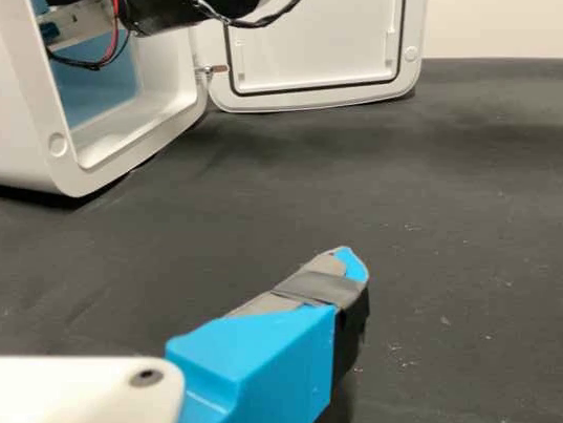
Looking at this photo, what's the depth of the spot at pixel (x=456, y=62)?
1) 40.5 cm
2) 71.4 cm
2
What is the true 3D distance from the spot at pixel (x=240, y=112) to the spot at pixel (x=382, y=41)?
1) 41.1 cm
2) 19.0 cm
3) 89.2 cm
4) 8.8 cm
2
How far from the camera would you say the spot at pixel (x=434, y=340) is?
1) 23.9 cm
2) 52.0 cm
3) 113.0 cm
1
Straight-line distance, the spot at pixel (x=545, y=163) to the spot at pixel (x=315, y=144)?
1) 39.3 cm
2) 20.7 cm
2
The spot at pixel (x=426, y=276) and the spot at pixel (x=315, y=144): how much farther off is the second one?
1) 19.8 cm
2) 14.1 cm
1
